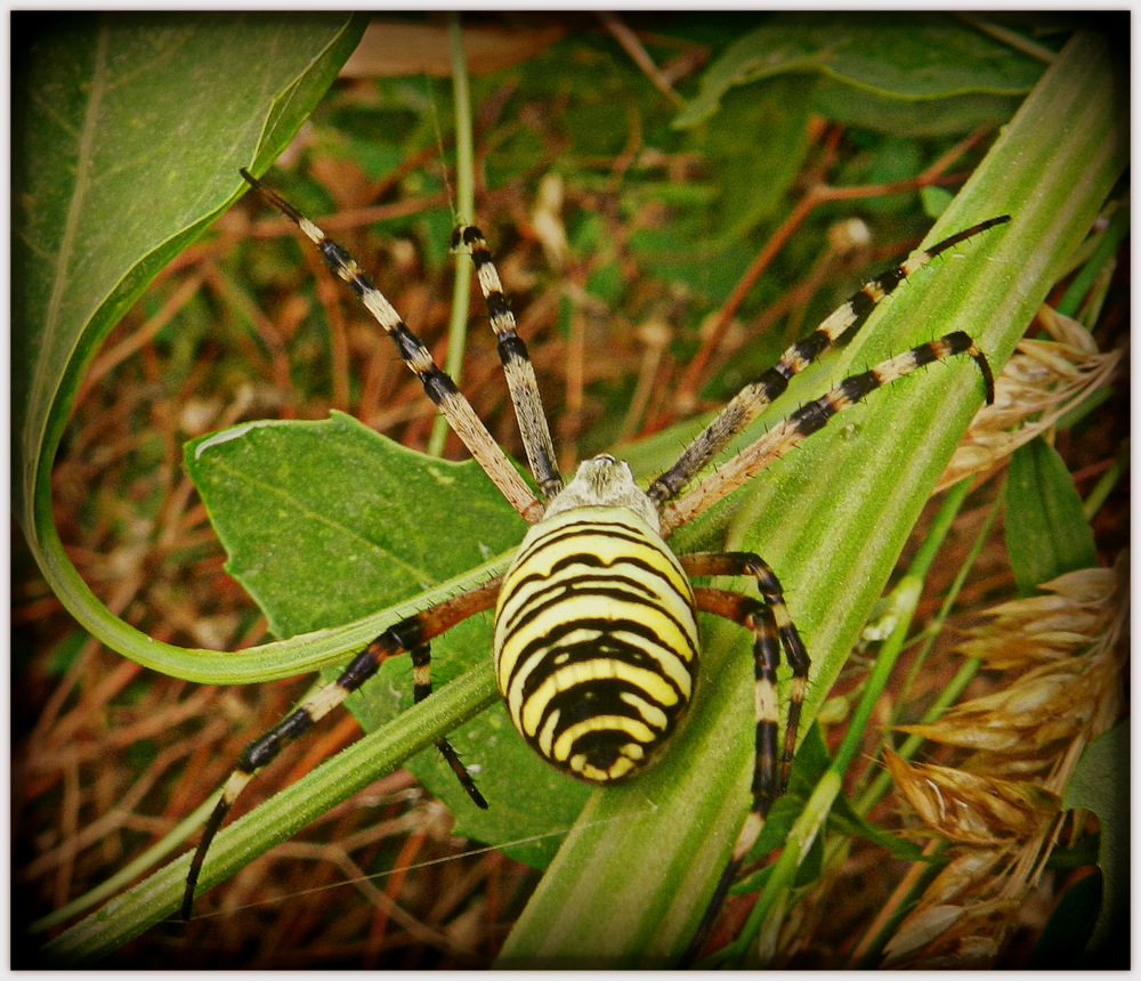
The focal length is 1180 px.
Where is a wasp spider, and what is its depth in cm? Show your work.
Position in the image: (605, 564)
Opposite edges: (183, 911), (1004, 216)
Apparent size = √((1004 - 183)² + (911 - 216)²) = 1076 px
Real size ≈ 5.1 cm
Distance from the camera = focal length × real size / apparent size = 1180 × 5.1 / 1076 = 5.6 cm
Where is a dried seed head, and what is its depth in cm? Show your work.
Position in the image: (1034, 394)
Opposite edges: (940, 489), (1091, 334)
Apparent size = √((1091 - 940)² + (489 - 334)²) = 216 px
Real size ≈ 1.1 cm
Distance from the camera = focal length × real size / apparent size = 1180 × 1.1 / 216 = 6.0 cm
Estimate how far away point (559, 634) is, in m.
0.053
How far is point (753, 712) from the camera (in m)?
0.054
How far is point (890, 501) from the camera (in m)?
0.056
